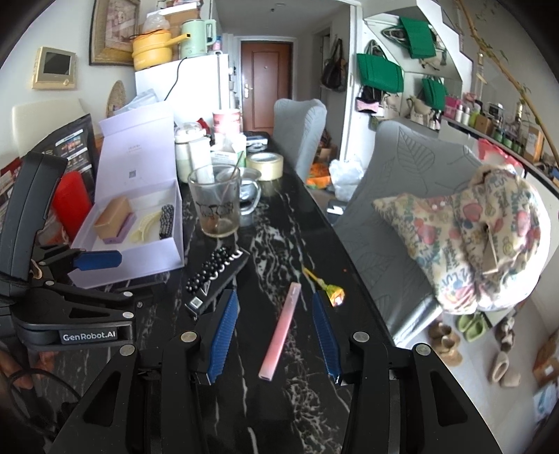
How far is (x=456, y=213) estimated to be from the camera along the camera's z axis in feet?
0.818

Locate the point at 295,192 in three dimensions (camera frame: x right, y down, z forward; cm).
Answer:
(5.0, -11.0, 50.7)

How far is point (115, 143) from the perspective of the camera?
42.6 cm

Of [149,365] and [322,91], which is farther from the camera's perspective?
[322,91]

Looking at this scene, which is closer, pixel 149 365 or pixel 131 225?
pixel 149 365

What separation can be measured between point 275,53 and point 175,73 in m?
3.182

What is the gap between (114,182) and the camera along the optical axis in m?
0.399

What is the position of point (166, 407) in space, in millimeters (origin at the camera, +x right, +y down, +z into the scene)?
(-31, 48, 41)

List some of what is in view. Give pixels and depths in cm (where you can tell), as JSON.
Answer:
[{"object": "black DUCO box", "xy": [224, 275], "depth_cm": 27.7}, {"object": "glass mug", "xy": [218, 202]}, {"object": "tape roll", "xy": [264, 166]}, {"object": "open lilac box", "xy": [150, 251], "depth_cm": 27.9}, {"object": "printed cushion", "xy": [471, 238]}, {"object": "pink tube", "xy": [281, 329], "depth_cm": 22.9}]

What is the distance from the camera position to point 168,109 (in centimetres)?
45.8

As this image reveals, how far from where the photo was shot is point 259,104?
3.359 metres

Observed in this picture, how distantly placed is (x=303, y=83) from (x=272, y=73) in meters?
0.749

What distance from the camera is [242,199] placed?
449mm

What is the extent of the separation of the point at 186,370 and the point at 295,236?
0.333 meters

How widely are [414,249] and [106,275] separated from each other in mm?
501

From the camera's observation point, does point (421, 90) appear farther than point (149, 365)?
Yes

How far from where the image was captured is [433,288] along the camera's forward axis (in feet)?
0.895

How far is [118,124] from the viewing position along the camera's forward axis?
0.419 m
